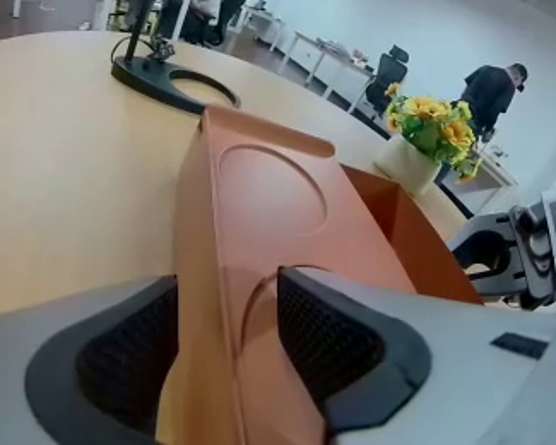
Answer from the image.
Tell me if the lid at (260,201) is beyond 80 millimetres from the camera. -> Yes
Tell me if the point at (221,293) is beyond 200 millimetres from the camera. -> No
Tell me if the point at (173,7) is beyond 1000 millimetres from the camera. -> Yes
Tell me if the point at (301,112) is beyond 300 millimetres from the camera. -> Yes
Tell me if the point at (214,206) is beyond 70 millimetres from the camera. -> Yes
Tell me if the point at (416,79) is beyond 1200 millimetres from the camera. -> Yes
